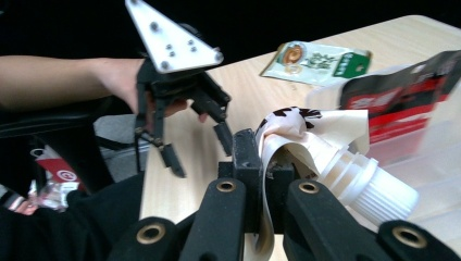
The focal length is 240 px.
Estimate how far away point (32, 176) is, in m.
1.121
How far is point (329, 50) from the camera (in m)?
0.457
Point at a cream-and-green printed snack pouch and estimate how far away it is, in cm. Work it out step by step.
Location: (308, 62)
Edges: (274, 58), (367, 71)
Size in pixels = √((367 − 274)² + (71 − 58)²) = 94 px
Actual size ≈ 16.8 cm
Distance from the camera = focal length × actual size ÷ size in pixels = 240 × 16.8 ÷ 94 = 42.9 cm
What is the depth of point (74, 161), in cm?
43.5
